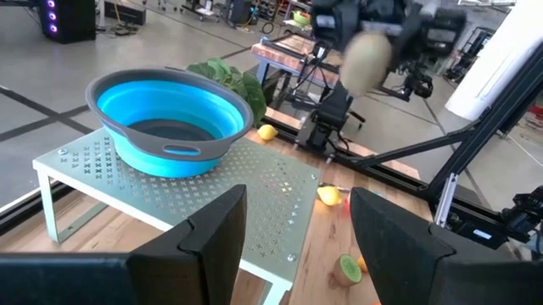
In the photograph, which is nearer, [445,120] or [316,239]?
[316,239]

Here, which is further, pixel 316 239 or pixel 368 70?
pixel 316 239

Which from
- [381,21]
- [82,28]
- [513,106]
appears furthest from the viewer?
[82,28]

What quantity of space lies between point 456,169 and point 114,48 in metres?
3.532

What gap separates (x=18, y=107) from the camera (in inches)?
73.32

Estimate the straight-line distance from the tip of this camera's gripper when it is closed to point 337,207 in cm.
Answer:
56.7

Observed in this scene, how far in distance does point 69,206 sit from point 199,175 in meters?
0.250

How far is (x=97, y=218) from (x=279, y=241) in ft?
1.042

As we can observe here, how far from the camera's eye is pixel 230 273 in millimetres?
83

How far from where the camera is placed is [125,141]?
0.293 m

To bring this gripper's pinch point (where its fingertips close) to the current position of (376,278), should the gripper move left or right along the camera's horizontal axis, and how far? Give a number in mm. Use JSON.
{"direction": "right", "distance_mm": 22}

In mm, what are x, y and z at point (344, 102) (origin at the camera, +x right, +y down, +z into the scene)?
(190, -142, 739)

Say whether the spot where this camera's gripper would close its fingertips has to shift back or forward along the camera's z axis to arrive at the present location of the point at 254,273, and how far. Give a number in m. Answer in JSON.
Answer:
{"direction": "forward", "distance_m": 0.175}

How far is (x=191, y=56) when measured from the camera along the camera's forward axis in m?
3.577

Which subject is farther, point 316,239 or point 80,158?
point 316,239

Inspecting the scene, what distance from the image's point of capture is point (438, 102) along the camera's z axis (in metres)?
4.400

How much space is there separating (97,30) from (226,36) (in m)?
2.070

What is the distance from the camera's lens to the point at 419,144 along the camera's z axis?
0.737 m

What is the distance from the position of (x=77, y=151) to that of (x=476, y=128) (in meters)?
0.822

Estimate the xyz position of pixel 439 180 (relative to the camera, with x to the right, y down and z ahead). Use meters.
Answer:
(0.461, 0.070, 0.759)

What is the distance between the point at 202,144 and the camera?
286 mm

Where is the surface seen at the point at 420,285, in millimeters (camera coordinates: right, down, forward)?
(35, 31, 64)

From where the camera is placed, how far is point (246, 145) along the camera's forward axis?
462 millimetres

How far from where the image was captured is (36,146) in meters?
1.630

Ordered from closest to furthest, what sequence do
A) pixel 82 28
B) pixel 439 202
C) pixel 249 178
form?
pixel 249 178, pixel 439 202, pixel 82 28

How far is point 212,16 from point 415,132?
4105 mm

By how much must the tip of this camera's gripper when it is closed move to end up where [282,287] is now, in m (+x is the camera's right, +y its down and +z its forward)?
(0.000, 0.119, 0.174)
